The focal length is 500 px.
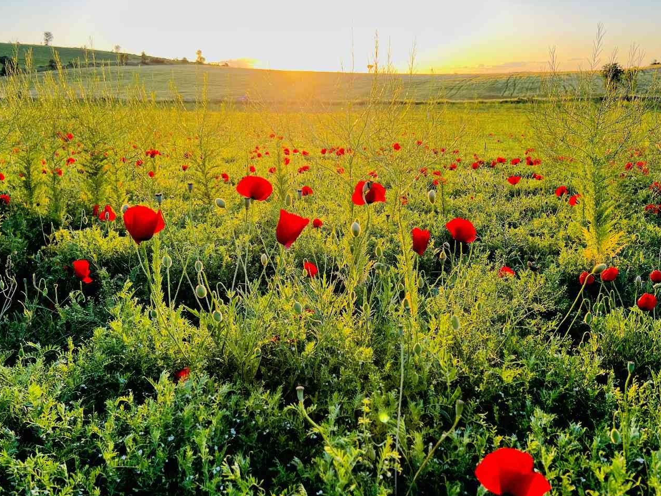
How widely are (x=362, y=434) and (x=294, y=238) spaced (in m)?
0.83

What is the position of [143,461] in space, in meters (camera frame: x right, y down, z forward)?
(-0.65, 0.74, 1.78)

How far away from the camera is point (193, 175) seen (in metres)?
8.07

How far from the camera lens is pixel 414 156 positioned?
303 centimetres

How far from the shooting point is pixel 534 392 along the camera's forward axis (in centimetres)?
237

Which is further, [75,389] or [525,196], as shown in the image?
[525,196]

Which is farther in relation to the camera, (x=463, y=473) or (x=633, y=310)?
(x=633, y=310)

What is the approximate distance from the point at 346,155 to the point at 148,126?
4.07 meters

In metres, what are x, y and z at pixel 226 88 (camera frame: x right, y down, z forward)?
(-7.64, -11.74, 36.22)

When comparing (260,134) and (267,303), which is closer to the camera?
(267,303)

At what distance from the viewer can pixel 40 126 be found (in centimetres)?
568

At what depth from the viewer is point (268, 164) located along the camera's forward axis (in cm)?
923

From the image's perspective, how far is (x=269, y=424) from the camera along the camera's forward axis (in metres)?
2.11

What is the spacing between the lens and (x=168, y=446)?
6.32ft

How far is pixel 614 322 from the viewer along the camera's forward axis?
2.86 m

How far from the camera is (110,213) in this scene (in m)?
3.80

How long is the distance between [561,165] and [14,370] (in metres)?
6.09

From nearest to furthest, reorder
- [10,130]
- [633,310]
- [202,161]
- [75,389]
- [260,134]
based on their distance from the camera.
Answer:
[75,389] → [633,310] → [10,130] → [202,161] → [260,134]

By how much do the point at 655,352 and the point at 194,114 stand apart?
690cm

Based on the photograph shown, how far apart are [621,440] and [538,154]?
24.3 feet

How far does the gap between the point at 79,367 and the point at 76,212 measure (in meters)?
3.98

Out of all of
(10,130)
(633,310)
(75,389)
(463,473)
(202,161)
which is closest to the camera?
(463,473)

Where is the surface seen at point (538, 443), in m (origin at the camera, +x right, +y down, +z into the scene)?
(0.74, 0.69, 1.79)
